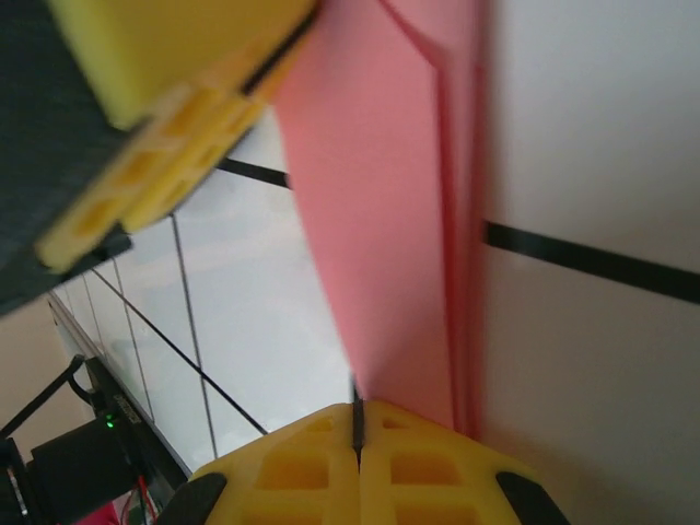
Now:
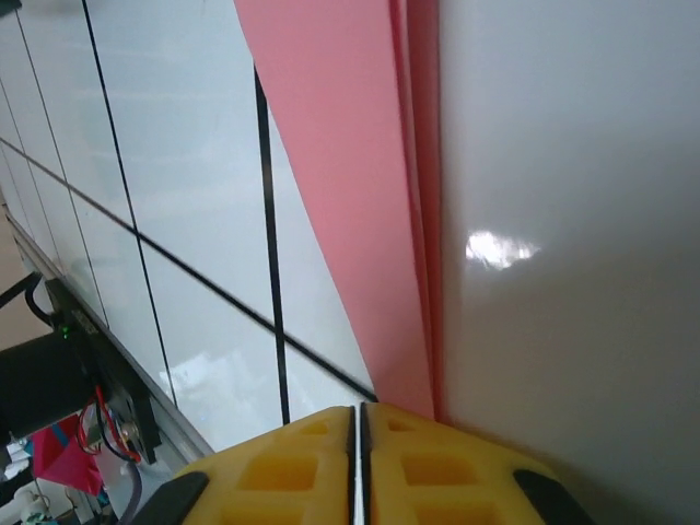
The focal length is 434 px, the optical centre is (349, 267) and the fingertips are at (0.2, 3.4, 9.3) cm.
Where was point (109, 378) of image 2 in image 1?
[152, 469]
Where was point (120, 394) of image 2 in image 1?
[162, 484]
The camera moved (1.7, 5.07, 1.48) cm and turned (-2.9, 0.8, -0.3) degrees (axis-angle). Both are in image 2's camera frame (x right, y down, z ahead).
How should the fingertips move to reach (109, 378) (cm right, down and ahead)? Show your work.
Match in image 1: (152, 469)
Lens distortion: small
Corrected for the turn = (152, 469) rotated by (2.9, -0.8, 0.3) degrees = (148, 443)
Parallax in y = 443 - 378 = 65 px
Pixels from centre = 443 - 267 = 176 px
Depth = (focal length · move down - pixels from centre · move ahead) / parallax = (434 · 5.07 - 176 · 1.48) / 65 = (2200.38 - 260.48) / 65 = 1939.9 / 65 = 29.8 cm
Right of the camera ≈ -16.7 cm
Down from the camera ≈ 7.8 cm
From the fingertips = (right, down, depth) - fingertips = (-16.7, 7.8, 29.8) - (0.2, 3.4, 9.3) = (-16.9, 4.4, 20.5) cm
Between the fingers? no
